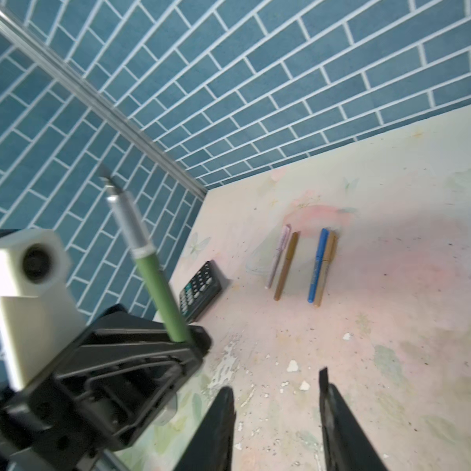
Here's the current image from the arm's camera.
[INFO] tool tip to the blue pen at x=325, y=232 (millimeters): 428
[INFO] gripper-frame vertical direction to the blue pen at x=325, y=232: down
